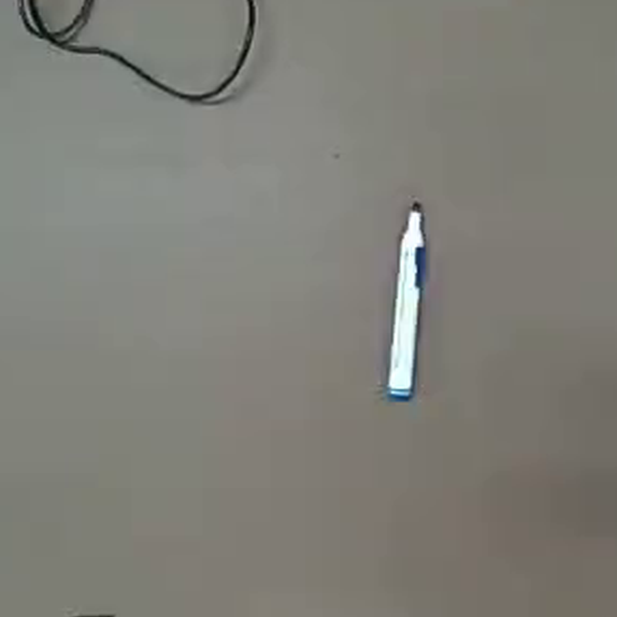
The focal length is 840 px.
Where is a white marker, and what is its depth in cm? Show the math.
Location: (411, 248)
Endpoints: (399, 399), (417, 204)
Apparent size = √((417 - 399)² + (399 - 204)²) = 196 px
True size ≈ 13.5 cm
Distance = focal length × true size / apparent size = 840 × 13.5 / 196 = 57.9 cm
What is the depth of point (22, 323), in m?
0.60
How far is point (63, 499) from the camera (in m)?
0.61
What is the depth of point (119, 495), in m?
0.61
